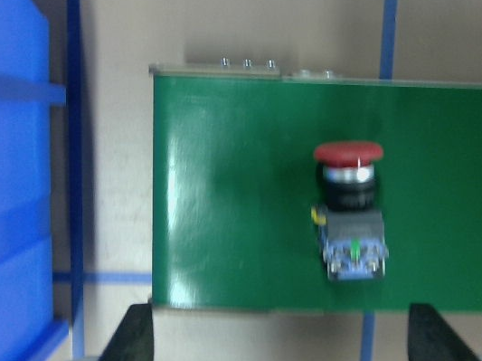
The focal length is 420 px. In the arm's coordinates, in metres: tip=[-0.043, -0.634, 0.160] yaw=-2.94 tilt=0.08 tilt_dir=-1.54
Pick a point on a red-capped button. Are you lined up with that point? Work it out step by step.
Red-capped button: pixel (354, 153)
Spot straight below the gripper: (270, 245)
Error right in the picture ≈ 0.052 m
Error up in the picture ≈ 0.058 m
Picture right, in the arm's axes = (cos(yaw), sin(yaw)) = (cos(-2.94), sin(-2.94)) = (-0.980, -0.200)
Picture up, in the arm's axes = (-sin(yaw), cos(yaw)) = (0.200, -0.980)
Move = error right × picture right + error up × picture up = 0.052 × (-0.980, -0.200) + 0.058 × (0.200, -0.980) = (-0.039, -0.067) m
Goal = tip + move = (-0.043, -0.634) + (-0.039, -0.067) = (-0.082, -0.701) m
Length of the move = √((-0.039)² + (-0.067)²) = 0.078 m
Lined up (within 0.02 m)? 0.078 ≥ 0.02, so no
